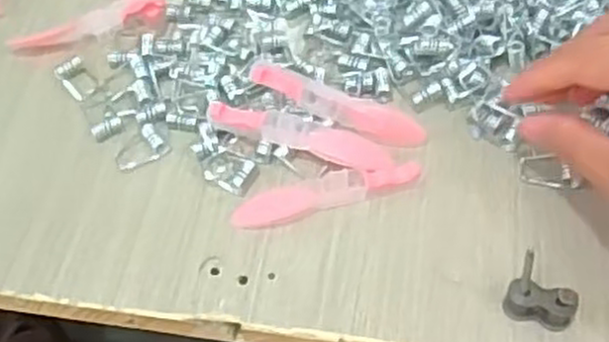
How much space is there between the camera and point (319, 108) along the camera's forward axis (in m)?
0.330

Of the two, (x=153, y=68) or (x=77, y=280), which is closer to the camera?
(x=77, y=280)

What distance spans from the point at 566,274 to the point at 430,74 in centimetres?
10.3

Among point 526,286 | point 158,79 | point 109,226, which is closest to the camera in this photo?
point 526,286

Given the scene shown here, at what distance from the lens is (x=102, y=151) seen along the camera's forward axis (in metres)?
0.335

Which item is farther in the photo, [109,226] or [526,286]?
[109,226]

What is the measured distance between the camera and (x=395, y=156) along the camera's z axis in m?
0.323

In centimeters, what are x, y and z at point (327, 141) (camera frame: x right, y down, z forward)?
(0.9, -1.2, 32.1)

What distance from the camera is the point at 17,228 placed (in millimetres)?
316

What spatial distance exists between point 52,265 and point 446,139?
17.1 cm

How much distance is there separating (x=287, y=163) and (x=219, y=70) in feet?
0.196

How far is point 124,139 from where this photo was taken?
1.102ft

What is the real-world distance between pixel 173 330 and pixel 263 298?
3.7 cm

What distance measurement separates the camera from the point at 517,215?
0.310 m

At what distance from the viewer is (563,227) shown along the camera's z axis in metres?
0.307

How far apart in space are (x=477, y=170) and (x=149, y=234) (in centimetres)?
13.8

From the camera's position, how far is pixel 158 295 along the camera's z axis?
296mm

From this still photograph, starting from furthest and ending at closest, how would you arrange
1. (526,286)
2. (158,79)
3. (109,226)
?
(158,79)
(109,226)
(526,286)

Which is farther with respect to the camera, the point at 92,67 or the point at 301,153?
the point at 92,67

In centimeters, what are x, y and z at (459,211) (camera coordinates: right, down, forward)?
(6.2, 1.6, 31.3)

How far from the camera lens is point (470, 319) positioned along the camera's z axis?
0.287 meters

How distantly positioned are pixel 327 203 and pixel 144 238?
0.248 ft

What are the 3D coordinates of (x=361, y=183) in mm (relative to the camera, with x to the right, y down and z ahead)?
(23, 5, 312)
